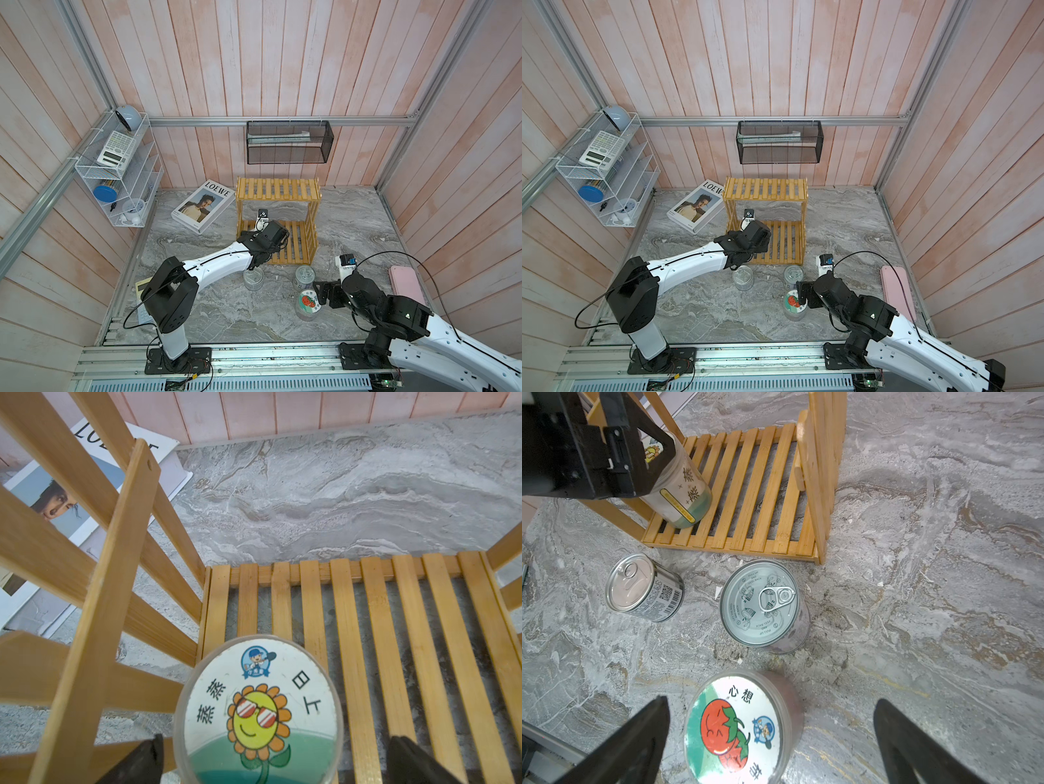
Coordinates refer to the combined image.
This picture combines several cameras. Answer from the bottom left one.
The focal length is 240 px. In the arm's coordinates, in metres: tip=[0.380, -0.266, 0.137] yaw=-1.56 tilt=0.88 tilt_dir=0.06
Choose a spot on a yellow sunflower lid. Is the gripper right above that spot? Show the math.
Yellow sunflower lid: pixel (259, 725)
Where the gripper would land: (277, 743)
Offset right in the picture ~ -0.009 m
Offset up in the picture ~ 0.007 m
Picture right, in the arm's axes = (cos(yaw), sin(yaw)) = (cos(-1.56), sin(-1.56)) = (0.011, -1.000)
Picture up, in the arm's axes = (-sin(yaw), cos(yaw)) = (1.000, 0.011)
Move = offset right * picture right + offset up * picture up = -0.009 * (0.011, -1.000) + 0.007 * (1.000, 0.011) = (0.007, 0.009) m
New position = tip + move = (0.380, -0.266) + (0.007, 0.009) = (0.387, -0.257) m
Length of the move = sqrt(0.007**2 + 0.009**2) = 0.011 m
Lined up (within 0.02 m)? 0.011 < 0.02, so yes
